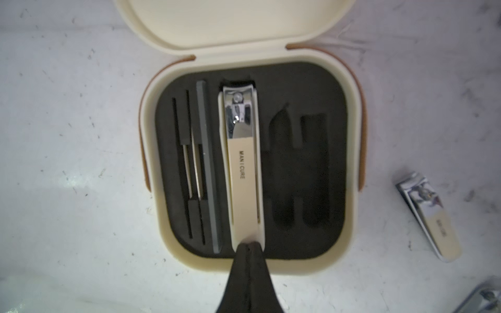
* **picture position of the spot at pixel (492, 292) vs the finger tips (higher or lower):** lower
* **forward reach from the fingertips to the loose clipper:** 8mm
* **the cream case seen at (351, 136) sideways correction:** right 48mm
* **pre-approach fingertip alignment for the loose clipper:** right 98mm, up 17mm
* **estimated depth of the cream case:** 83mm
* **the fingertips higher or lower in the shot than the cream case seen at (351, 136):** lower
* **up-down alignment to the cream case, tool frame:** up 58mm
